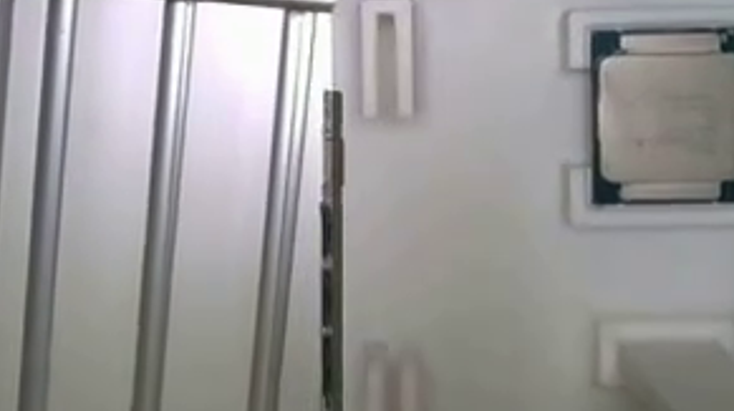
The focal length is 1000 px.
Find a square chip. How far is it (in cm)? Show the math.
Position in the image: (667, 84)
Edge pixels: (669, 28), (669, 202)
Span in the image = 202 - 28 = 174 px
True span ~ 5.2 cm
Depth = focal length * true span / span in the image = 1000 * 5.2 / 174 = 29.9 cm
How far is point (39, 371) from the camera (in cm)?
33.8
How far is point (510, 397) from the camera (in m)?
0.312
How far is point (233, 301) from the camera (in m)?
0.330
